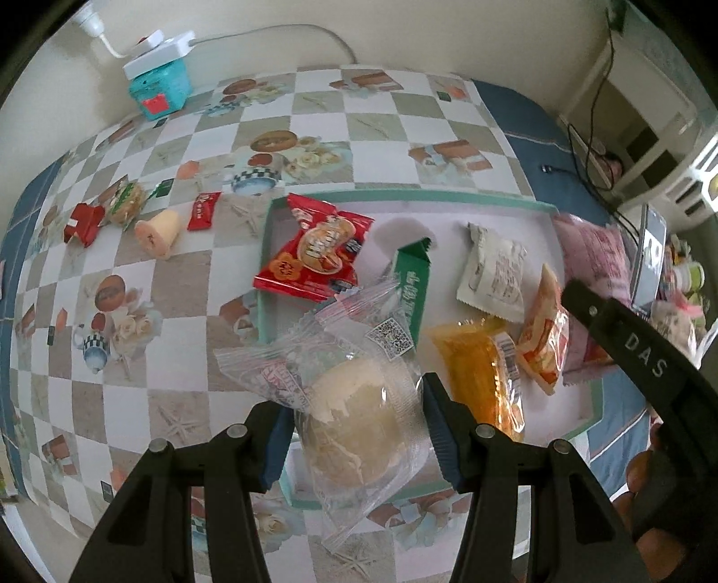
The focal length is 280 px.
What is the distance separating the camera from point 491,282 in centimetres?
20.4

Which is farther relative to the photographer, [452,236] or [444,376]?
[452,236]

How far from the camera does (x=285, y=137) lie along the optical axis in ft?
0.838

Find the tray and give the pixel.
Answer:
(404, 196)

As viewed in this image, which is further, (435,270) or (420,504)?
(435,270)

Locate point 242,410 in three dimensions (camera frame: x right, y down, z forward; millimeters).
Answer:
(-87, 78, 185)

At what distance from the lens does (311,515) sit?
6.47 inches

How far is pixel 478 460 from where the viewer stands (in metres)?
0.066

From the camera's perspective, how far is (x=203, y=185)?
0.764ft

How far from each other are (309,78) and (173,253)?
0.309m

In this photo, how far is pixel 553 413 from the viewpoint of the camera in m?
0.197

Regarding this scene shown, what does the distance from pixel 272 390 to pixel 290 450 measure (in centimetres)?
11.2

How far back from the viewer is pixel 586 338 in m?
0.115

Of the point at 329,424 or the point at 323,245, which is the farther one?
the point at 323,245

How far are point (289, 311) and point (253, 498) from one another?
6.02 inches

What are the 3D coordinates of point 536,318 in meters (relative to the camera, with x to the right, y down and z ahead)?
(0.148, 0.009, 0.193)

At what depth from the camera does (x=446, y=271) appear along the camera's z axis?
0.224m

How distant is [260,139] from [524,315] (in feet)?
1.072

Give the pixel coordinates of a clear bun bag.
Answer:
(355, 395)
